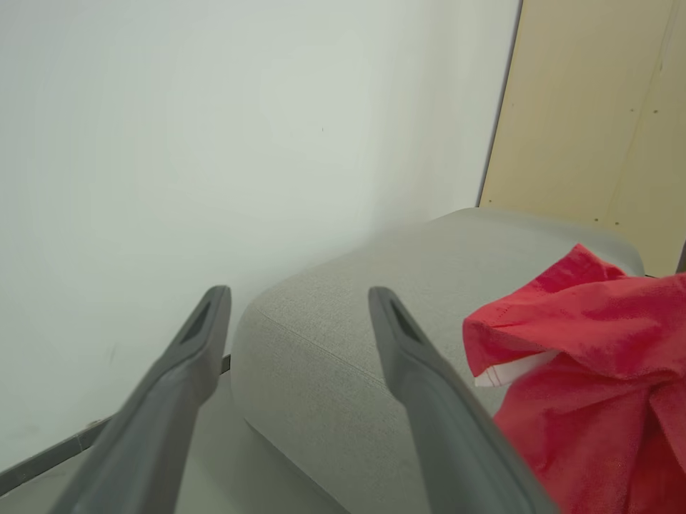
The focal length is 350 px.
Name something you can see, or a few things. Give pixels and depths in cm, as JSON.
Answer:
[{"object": "seat", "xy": [334, 307], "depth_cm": 57.3}, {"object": "pale wooden panel", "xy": [621, 108], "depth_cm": 121.1}]

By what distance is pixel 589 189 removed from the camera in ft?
4.425

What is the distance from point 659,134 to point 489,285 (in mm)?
984

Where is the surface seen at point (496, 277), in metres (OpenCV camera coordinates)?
(0.290, 0.040, 0.689)

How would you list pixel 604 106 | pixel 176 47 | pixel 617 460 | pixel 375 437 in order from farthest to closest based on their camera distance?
pixel 604 106 → pixel 176 47 → pixel 375 437 → pixel 617 460

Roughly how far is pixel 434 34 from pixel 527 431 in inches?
50.54

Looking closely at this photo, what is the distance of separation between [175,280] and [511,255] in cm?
74.2

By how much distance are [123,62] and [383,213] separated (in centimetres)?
91.3

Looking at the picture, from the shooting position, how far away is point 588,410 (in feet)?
0.755

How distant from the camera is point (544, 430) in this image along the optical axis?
24.1 cm

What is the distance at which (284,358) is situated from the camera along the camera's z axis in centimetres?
54.1

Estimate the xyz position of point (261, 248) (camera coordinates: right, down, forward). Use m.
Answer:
(-0.213, -0.021, 0.902)

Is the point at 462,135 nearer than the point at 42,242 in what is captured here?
No

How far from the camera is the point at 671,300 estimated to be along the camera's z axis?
0.695ft

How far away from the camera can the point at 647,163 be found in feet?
3.950

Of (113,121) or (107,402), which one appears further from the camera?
(107,402)

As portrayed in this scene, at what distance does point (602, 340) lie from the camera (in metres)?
0.216

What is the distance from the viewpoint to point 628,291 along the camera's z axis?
226mm
